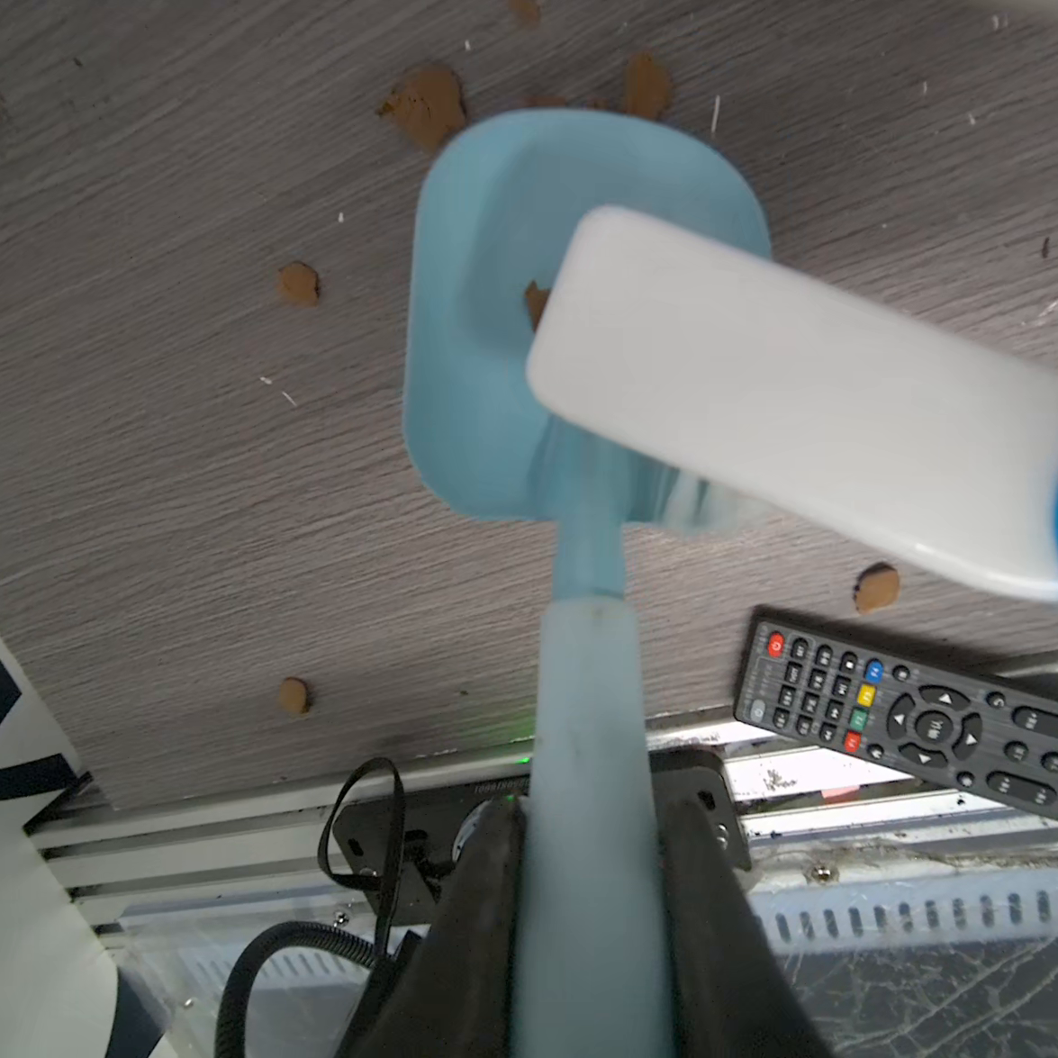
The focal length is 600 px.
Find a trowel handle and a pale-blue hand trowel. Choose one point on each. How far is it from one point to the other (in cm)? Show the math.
Trowel handle: at (592, 1007), depth ≈ 7.0 cm
Pale-blue hand trowel: at (580, 890), depth ≈ 8.0 cm
Gap in the image plane ≈ 0.7 cm
Depth gap = 8.0 − 7.0 = 1.0 cm
Total distance = √(gap in the image plane² + depth gap²) = √(0.7² + 1.0²) = 1.2 cm
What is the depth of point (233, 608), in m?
0.274
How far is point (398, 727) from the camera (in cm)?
28.1
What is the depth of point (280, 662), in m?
0.280
